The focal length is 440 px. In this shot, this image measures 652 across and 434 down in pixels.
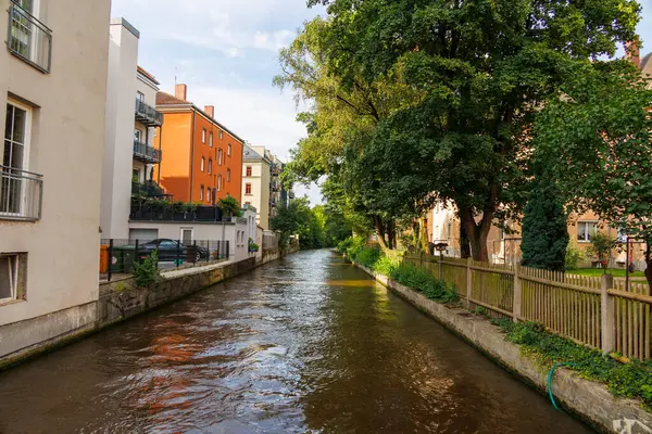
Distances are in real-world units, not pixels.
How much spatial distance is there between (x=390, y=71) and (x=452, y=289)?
260 inches

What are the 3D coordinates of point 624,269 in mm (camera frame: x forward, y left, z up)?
(23391, -15749, -2783)

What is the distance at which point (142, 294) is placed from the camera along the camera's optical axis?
1242cm

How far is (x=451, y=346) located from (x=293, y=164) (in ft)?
74.1

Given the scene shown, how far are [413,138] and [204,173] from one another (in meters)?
32.0

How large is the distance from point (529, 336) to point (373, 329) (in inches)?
181

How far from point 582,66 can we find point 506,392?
23.9 feet

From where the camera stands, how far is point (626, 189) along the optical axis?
5.73 m

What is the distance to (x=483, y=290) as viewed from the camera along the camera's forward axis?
33.7 feet

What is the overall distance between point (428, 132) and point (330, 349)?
6406 mm

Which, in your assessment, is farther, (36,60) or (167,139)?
(167,139)

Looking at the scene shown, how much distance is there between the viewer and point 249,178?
218 feet

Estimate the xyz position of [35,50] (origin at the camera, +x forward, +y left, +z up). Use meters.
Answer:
(7.74, 5.08, 2.92)

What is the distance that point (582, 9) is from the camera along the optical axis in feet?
39.1

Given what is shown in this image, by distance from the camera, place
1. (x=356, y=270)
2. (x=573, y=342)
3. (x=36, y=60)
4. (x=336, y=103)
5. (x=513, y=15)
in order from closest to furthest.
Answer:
(x=573, y=342) → (x=36, y=60) → (x=513, y=15) → (x=336, y=103) → (x=356, y=270)

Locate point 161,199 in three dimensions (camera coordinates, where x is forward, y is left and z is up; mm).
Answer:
(30266, 11247, 1225)

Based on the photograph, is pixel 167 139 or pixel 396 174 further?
pixel 167 139

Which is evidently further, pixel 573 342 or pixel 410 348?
pixel 410 348

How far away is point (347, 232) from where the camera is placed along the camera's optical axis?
239 feet

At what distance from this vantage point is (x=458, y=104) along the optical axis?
34.7ft

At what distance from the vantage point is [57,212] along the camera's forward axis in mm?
8250

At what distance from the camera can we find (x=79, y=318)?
898 centimetres

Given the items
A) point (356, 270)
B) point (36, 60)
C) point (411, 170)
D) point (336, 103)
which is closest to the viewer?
point (36, 60)
